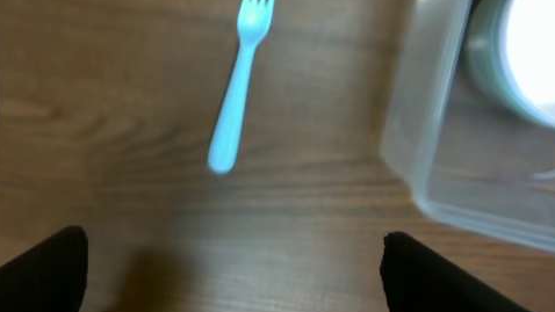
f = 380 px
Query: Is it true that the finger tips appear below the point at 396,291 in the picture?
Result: No.
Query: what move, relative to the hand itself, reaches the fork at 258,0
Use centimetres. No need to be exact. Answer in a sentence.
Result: In the end effector's own frame, reaching the fork at 258,0 takes a move of 2 cm to the right, 2 cm up and 23 cm forward.
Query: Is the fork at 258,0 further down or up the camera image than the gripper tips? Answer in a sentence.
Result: The fork at 258,0 is further up in the camera image.
